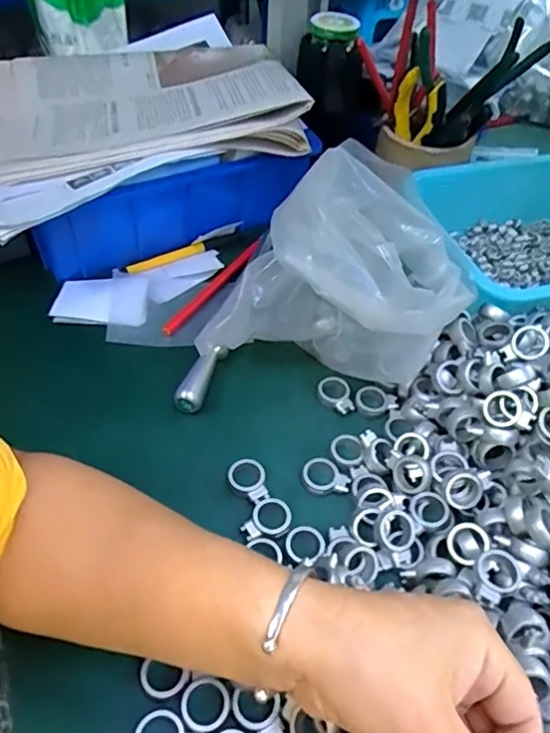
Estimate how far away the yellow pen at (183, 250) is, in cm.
55.6
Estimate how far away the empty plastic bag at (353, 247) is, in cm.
40.9
